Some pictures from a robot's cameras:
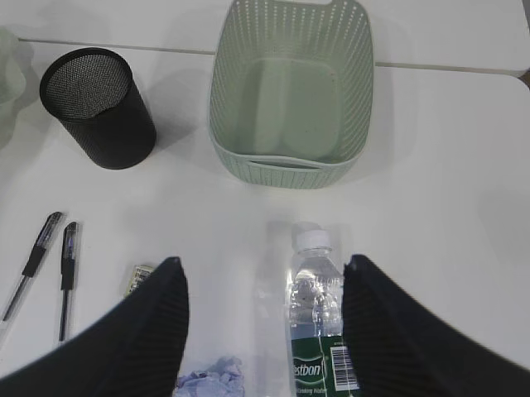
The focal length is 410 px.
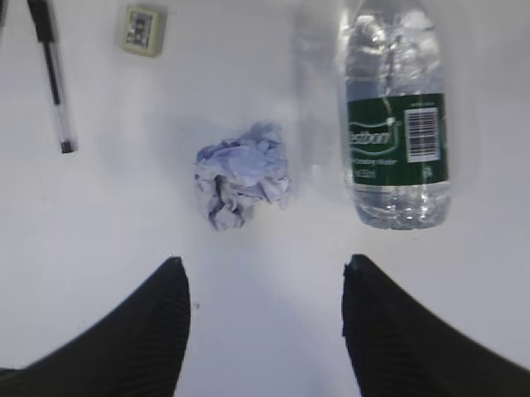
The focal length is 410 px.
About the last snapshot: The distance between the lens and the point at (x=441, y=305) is 313 mm.
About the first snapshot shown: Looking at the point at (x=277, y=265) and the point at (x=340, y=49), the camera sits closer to the point at (x=277, y=265).
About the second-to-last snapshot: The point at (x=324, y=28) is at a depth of 471 mm.
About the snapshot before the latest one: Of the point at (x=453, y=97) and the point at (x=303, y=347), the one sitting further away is the point at (x=453, y=97).
